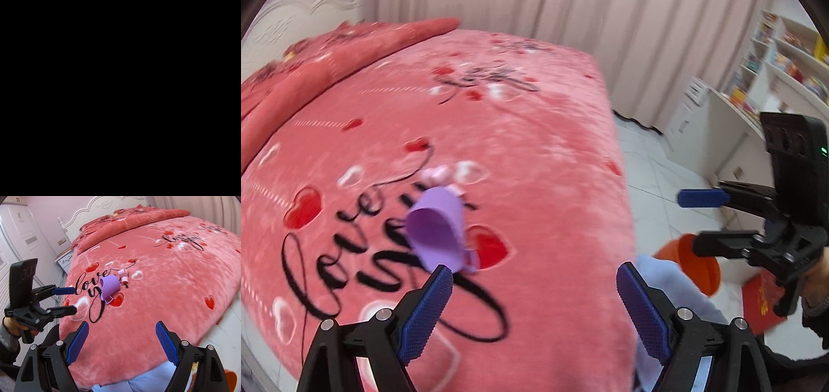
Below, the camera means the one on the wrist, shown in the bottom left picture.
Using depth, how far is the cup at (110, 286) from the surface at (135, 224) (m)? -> approximately 0.875 metres
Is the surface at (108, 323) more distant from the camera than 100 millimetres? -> yes
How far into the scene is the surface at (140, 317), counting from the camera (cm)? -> approximately 25.3 centimetres
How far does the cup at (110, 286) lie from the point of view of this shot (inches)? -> approximately 12.3 inches
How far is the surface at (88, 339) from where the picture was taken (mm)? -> approximately 255 millimetres
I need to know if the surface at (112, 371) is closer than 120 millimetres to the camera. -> no
